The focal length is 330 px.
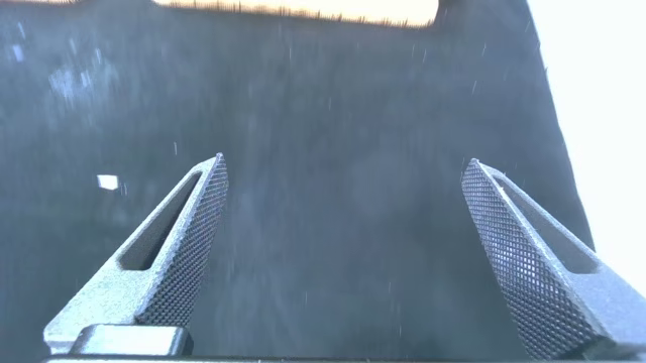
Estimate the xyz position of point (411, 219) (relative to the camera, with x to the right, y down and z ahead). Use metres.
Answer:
(0.090, 0.034, 0.326)

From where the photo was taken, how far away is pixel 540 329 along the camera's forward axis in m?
0.087

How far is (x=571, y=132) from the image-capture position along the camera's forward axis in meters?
0.369

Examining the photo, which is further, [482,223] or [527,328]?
[482,223]

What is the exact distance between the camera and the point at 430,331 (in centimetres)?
28.3

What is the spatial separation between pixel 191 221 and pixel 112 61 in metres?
0.416

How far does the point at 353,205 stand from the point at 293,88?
16.4 centimetres

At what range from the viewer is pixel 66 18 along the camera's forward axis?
435 millimetres

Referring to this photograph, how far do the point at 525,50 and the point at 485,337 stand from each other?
0.358m

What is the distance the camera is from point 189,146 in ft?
1.175

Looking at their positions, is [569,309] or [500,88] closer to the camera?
[569,309]

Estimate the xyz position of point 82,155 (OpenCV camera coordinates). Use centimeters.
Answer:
(-25.8, -3.2, 35.2)

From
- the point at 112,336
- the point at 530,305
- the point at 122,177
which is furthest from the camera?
the point at 122,177

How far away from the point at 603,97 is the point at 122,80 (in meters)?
0.580

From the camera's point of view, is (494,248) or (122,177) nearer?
(494,248)

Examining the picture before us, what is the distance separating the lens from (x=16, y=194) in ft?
1.088

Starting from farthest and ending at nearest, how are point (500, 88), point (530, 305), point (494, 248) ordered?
point (500, 88) → point (494, 248) → point (530, 305)

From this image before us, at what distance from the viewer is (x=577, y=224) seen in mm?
324

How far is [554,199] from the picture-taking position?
0.337m

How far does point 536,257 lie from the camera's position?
0.089m

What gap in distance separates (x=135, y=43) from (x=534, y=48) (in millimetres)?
517

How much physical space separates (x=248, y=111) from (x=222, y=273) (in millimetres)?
184

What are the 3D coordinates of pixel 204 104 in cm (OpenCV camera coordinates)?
(-13.6, -9.5, 38.2)
